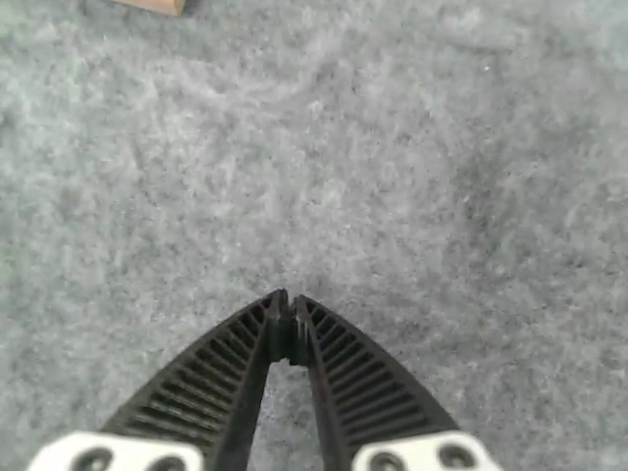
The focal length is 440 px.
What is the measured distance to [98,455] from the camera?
71 mm

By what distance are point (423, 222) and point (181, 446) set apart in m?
0.094

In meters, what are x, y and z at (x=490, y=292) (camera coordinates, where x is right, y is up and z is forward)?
(0.052, -0.018, 0.140)

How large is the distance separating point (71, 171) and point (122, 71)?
33mm

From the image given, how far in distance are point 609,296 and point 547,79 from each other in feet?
0.245

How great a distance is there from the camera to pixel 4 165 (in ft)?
0.408

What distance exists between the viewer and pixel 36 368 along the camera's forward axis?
122mm

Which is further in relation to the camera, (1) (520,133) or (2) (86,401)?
(1) (520,133)

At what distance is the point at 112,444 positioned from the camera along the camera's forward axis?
0.235 feet

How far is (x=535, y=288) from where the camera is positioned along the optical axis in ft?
0.468

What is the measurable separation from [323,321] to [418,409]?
0.035 m

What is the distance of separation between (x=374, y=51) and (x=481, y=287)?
8.2cm

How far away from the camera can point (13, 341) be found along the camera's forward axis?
12.2 cm

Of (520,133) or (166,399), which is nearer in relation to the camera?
(166,399)

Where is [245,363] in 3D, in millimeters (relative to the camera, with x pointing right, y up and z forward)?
(-18, -28, 99)

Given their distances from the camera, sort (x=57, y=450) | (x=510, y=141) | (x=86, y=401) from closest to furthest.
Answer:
(x=57, y=450), (x=86, y=401), (x=510, y=141)

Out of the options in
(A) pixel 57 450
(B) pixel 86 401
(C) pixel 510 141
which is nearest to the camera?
(A) pixel 57 450

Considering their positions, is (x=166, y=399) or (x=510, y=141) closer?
(x=166, y=399)

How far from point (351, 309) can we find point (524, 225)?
0.063 metres

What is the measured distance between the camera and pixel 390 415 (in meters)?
0.085

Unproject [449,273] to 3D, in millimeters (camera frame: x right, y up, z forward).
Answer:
(39, -12, 139)

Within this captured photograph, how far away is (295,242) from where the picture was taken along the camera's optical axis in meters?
0.134

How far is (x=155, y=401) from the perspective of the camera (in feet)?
0.279
